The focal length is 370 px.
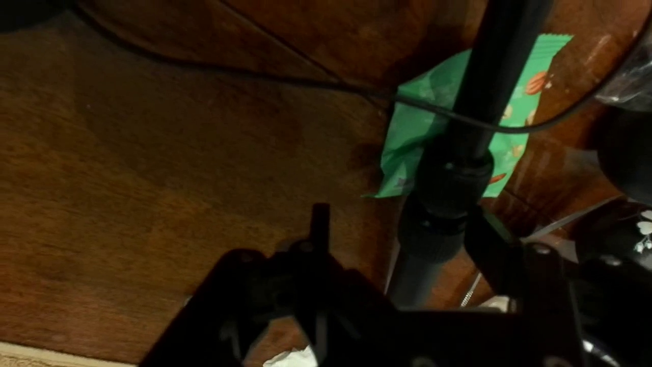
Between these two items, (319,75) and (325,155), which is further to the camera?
(325,155)

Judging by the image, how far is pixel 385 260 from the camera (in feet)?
0.85

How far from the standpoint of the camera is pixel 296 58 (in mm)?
156

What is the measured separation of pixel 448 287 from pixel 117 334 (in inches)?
9.49

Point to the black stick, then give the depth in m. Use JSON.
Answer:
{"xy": [489, 77], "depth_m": 0.132}

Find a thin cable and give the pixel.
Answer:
(280, 79)

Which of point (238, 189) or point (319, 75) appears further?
point (238, 189)

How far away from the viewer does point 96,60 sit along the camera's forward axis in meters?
0.14

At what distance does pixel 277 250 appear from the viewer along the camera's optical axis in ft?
0.74

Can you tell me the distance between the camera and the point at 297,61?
0.16 m

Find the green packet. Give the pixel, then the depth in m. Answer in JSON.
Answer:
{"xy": [407, 148], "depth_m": 0.181}

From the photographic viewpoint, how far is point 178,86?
0.496 ft

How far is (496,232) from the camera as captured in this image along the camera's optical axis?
13.6cm

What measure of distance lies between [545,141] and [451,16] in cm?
11.0

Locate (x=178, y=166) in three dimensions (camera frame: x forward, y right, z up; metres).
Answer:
(0.174, -0.070, 0.009)

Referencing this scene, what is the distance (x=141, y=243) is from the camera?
0.20 metres

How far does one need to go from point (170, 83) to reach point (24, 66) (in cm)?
4.8

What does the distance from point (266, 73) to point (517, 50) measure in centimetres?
9.5

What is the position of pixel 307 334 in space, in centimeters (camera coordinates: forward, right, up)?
(11.6, -0.7, -4.6)

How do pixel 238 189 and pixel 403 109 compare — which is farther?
pixel 238 189
